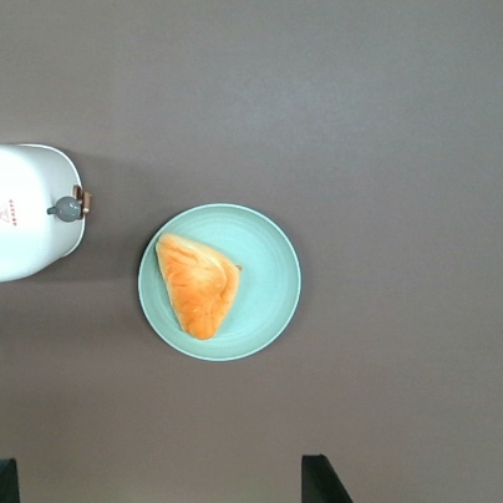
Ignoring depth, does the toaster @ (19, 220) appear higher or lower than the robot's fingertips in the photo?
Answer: higher
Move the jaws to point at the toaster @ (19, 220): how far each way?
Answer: left by 15 cm, up by 8 cm
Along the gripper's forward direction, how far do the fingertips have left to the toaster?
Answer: 29 cm
